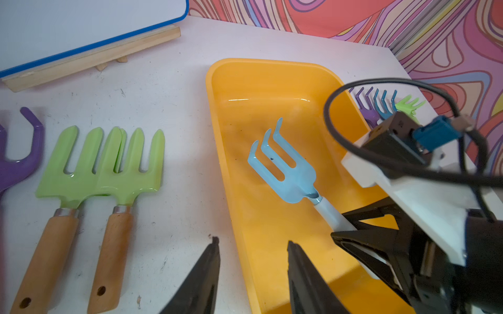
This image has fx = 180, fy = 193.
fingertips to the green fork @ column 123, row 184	0.189 m
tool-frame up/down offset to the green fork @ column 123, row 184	down: 0.035 m
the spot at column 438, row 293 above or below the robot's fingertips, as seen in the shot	below
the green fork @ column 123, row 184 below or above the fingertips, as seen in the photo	above
